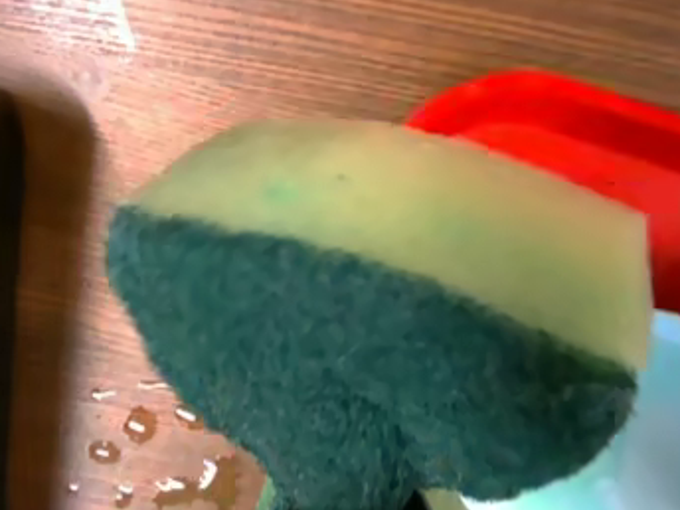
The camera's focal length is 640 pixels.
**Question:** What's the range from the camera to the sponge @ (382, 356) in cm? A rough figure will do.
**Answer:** 7 cm.

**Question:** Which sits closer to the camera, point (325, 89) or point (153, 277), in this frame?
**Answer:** point (153, 277)

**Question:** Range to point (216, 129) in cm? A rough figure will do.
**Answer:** Around 21 cm.

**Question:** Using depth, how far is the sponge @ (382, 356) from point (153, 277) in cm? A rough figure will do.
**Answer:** ~3 cm

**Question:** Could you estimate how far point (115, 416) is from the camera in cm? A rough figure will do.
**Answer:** 24 cm, roughly.

